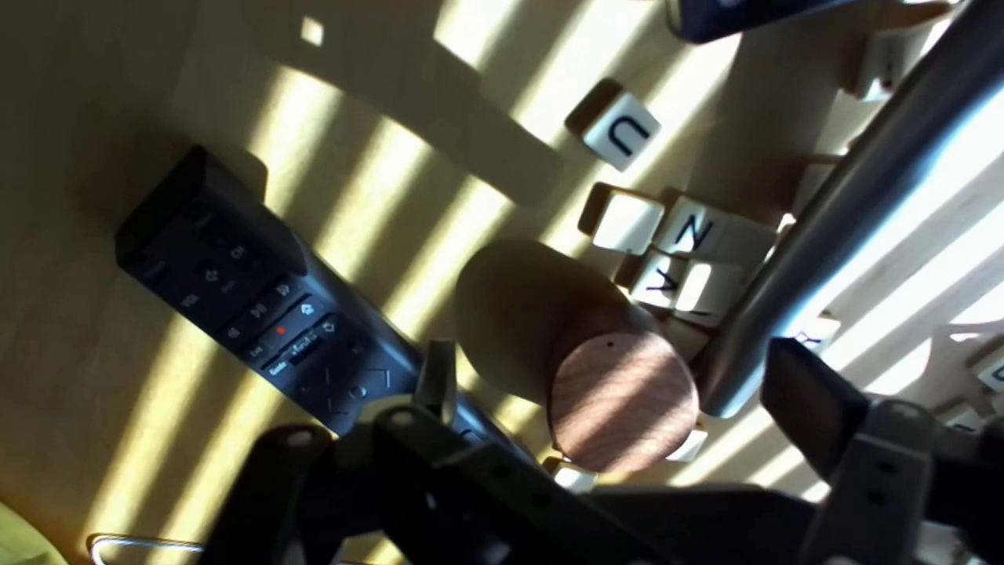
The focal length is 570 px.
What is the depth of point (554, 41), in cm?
15.7
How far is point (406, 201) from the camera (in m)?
0.181
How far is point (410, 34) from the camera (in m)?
0.154
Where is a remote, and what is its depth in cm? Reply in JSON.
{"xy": [207, 248], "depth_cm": 16.7}
